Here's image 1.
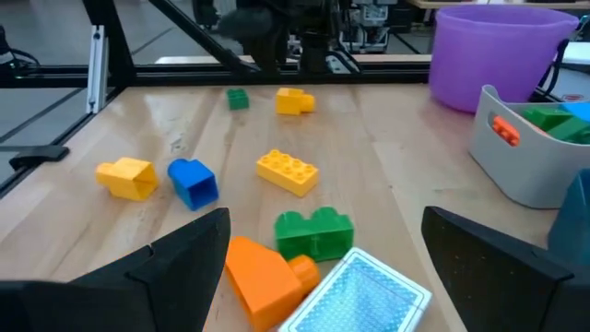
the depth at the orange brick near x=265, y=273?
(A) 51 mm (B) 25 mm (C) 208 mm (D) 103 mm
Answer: C
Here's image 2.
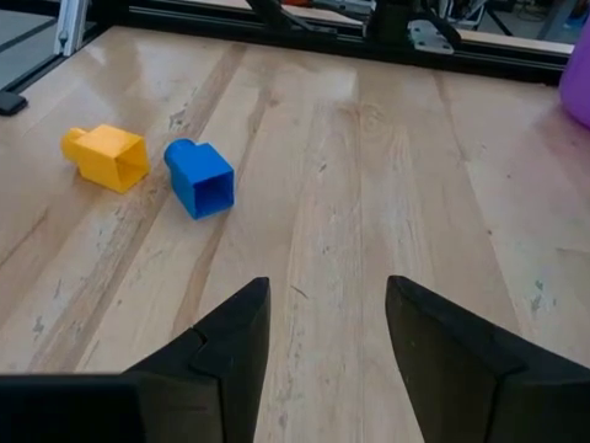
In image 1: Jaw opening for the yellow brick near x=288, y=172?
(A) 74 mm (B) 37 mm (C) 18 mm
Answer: B
